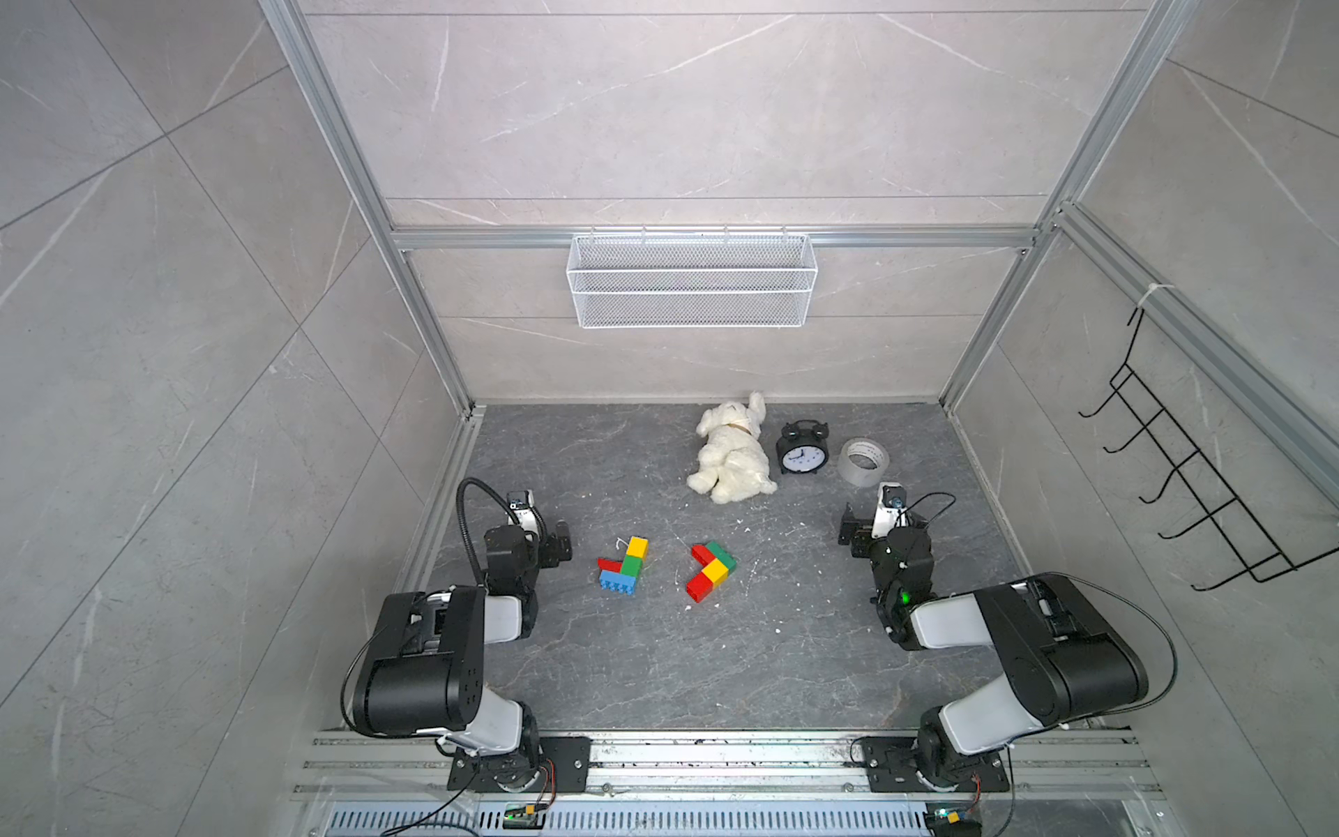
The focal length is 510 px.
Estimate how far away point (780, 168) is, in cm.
85.6
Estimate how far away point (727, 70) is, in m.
0.746
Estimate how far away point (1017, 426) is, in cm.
105.7
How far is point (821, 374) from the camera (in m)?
1.211
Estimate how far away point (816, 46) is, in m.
0.726
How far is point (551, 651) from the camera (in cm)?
86.3
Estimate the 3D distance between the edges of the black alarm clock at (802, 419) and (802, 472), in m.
0.122
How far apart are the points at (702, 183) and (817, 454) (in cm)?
56.1
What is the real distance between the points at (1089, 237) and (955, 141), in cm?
26.5
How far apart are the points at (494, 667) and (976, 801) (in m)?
0.754
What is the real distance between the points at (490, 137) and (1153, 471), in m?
1.141
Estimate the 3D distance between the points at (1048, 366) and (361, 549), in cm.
129.6
